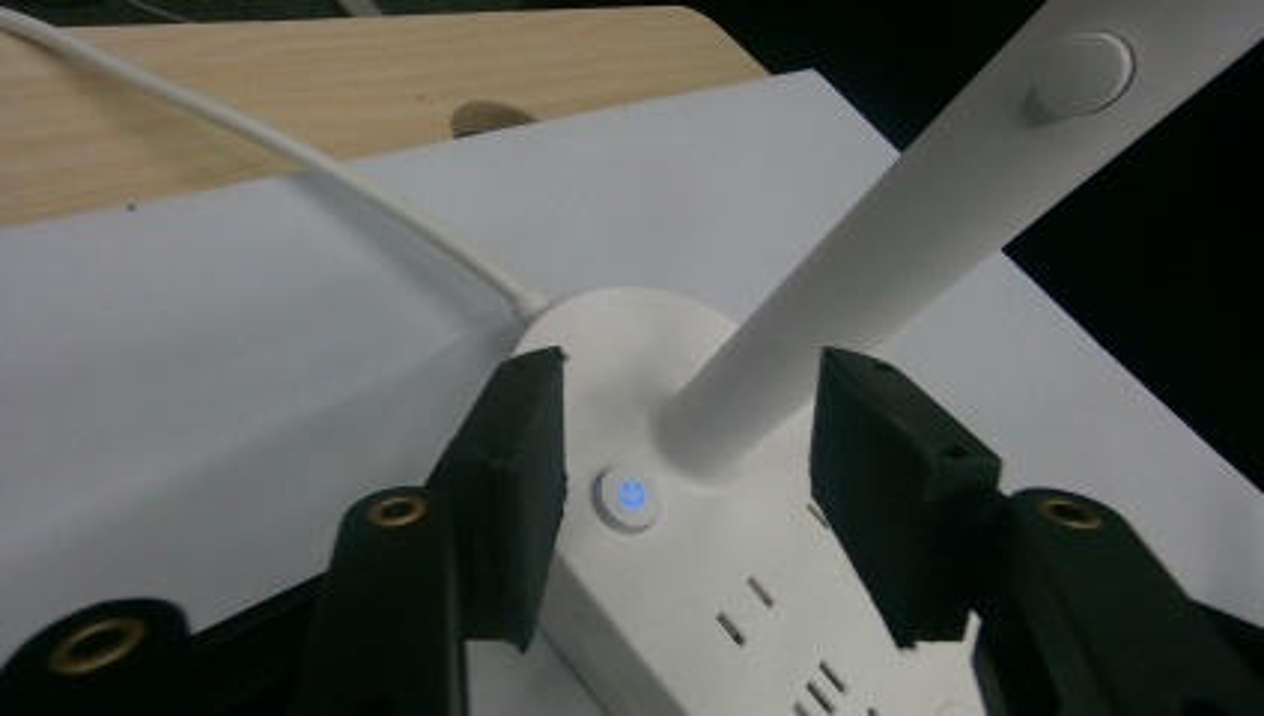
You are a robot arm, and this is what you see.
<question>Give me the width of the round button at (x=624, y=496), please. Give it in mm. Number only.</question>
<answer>15</answer>
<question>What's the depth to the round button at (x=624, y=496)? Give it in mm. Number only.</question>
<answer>145</answer>
